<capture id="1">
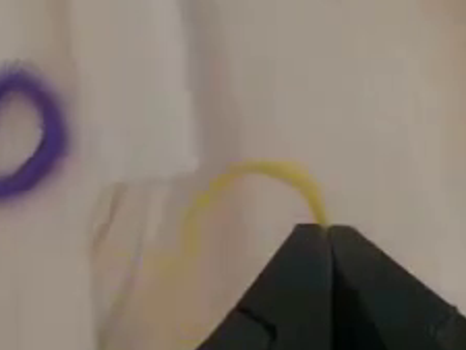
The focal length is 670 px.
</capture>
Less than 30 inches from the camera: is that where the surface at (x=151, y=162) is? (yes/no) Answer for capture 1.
yes
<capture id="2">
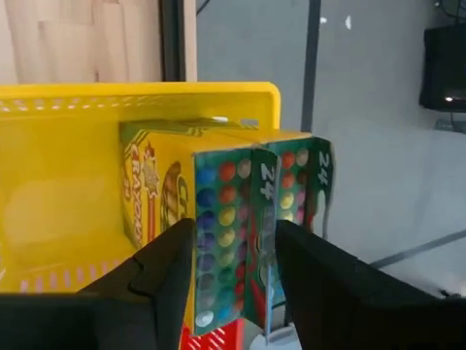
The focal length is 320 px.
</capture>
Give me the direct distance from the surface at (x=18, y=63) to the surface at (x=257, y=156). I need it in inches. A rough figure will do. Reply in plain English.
Around 10 inches, point to point.
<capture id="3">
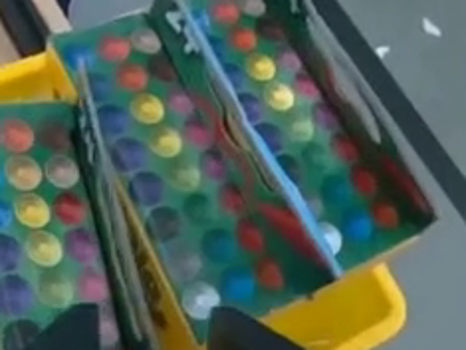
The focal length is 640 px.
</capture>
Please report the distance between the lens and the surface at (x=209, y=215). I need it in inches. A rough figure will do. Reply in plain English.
It's roughly 5 inches from the lens.
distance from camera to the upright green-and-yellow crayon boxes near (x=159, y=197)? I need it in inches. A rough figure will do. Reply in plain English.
That's 5 inches.
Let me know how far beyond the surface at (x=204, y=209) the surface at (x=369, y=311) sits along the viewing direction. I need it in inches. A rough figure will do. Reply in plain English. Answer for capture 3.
Close to 2 inches.
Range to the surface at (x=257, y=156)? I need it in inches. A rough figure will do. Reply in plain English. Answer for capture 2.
I'd say 4 inches.
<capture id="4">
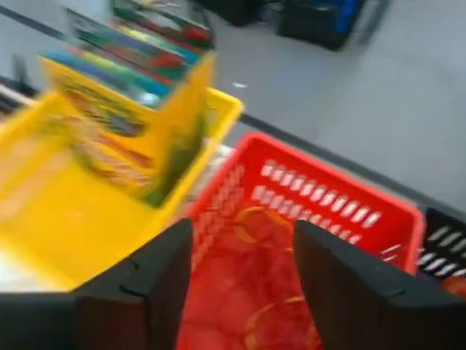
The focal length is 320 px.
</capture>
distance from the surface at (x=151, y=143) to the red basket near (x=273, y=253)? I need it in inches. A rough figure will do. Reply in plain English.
4 inches
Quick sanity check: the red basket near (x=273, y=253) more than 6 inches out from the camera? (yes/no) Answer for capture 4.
yes
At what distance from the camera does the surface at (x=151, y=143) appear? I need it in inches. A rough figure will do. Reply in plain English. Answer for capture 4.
6 inches from the camera.
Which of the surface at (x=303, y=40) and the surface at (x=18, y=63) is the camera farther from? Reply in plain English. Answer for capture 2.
The surface at (x=303, y=40), by depth.
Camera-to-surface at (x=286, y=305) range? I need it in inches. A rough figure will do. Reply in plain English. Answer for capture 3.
Estimated at 5 inches.
